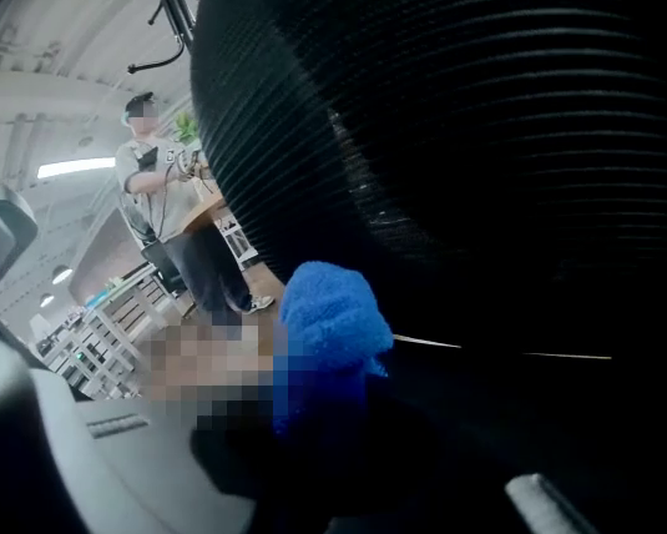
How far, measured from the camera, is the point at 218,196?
0.440 metres

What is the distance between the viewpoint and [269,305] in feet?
4.450

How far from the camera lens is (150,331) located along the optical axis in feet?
5.947

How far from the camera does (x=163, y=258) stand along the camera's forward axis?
1.590 m

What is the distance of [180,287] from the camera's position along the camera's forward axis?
62.12 inches
